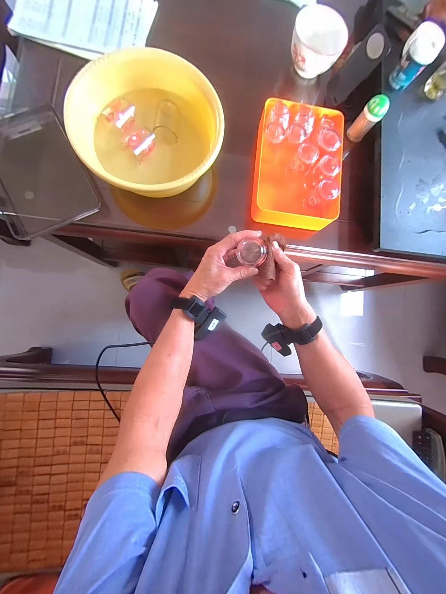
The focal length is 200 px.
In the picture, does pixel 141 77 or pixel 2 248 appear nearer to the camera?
pixel 141 77

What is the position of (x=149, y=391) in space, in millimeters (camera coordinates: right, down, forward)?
(-114, 146, 308)

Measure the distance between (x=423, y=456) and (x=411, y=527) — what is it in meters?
0.622

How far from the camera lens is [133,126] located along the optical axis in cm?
45.4

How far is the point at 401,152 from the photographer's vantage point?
48.3cm

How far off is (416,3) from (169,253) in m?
1.052

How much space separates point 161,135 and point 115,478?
606mm

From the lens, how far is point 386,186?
0.469m

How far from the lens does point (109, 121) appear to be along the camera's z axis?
442 mm

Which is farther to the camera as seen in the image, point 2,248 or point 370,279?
point 2,248

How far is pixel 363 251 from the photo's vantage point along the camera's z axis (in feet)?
1.734

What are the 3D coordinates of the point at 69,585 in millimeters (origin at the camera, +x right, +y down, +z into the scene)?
(-132, 250, 172)

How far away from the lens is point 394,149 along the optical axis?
478mm

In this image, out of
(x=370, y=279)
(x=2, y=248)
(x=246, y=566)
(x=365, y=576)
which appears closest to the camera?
(x=365, y=576)

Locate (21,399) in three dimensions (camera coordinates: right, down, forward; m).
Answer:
(-0.499, 0.254, 0.493)

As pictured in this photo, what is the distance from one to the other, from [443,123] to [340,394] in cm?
74.3

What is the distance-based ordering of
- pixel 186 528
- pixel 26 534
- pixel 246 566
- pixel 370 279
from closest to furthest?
pixel 246 566 → pixel 186 528 → pixel 26 534 → pixel 370 279

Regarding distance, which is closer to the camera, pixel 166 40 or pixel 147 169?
pixel 147 169

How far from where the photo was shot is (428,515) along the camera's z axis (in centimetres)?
17.7

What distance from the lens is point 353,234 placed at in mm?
555

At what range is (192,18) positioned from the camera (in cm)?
49.3

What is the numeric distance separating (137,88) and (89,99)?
0.340ft

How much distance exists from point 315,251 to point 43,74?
796mm
